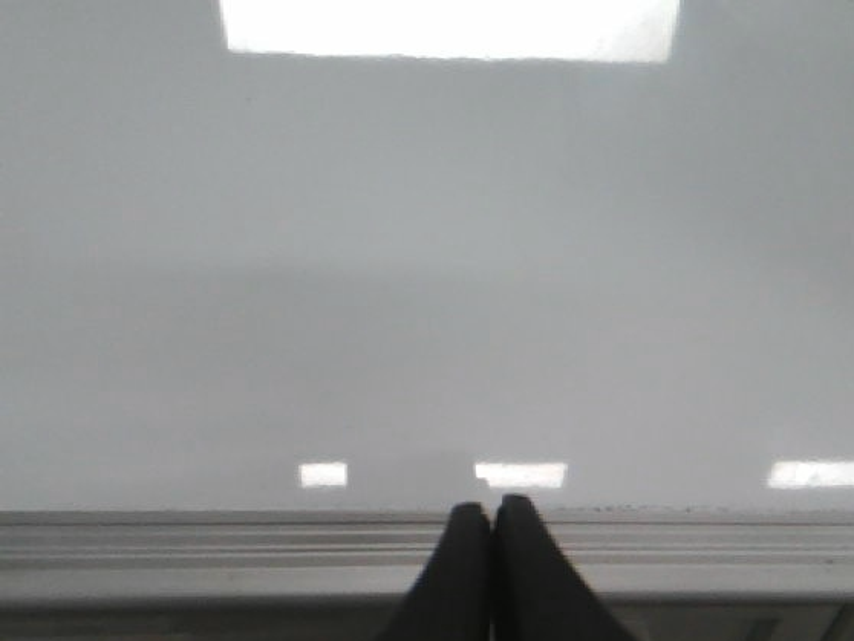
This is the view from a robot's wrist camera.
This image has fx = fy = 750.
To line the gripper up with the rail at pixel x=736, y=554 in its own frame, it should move 6.0 centimeters right and 4.2 centimeters down.
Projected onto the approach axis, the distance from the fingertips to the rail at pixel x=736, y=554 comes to 5.7 centimeters.
